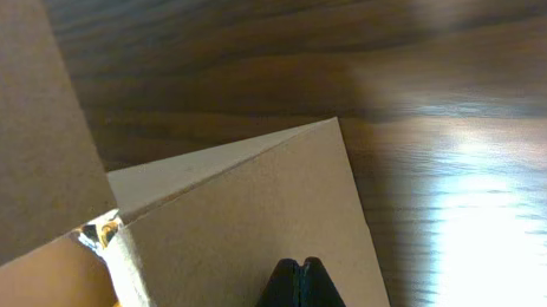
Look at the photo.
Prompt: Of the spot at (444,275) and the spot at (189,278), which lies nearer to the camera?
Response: spot at (189,278)

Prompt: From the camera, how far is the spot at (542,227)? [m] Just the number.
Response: 0.121

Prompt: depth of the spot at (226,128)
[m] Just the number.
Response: 0.179

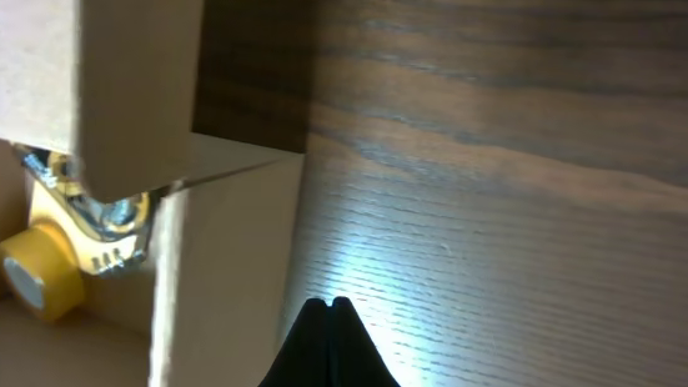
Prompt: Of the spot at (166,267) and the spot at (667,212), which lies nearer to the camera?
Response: spot at (166,267)

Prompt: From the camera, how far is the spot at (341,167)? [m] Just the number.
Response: 0.198

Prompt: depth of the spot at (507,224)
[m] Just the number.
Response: 0.184

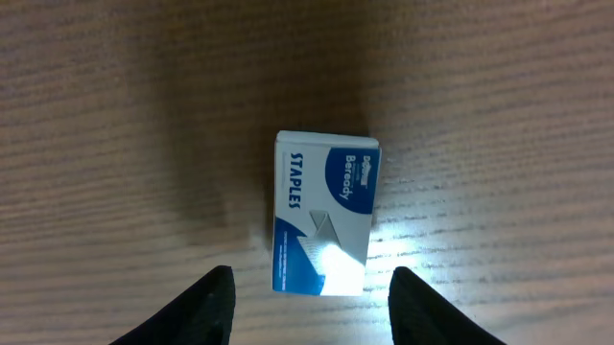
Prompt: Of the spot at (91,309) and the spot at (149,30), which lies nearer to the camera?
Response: spot at (149,30)

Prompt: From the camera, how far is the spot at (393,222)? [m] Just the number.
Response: 0.111

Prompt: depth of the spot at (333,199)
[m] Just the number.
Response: 0.092

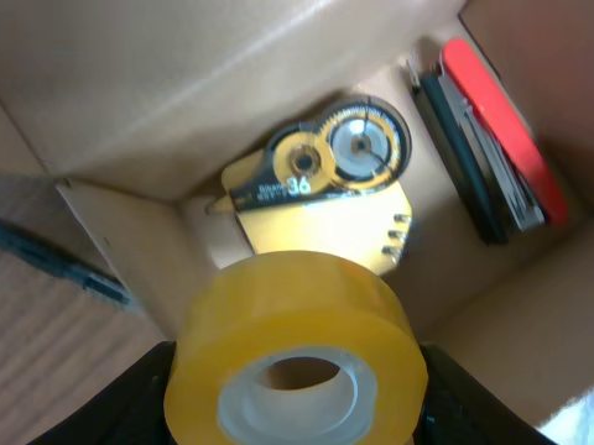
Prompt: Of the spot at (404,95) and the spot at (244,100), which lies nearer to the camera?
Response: spot at (244,100)

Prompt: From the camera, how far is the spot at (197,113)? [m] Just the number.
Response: 0.131

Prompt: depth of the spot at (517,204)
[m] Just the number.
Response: 0.195

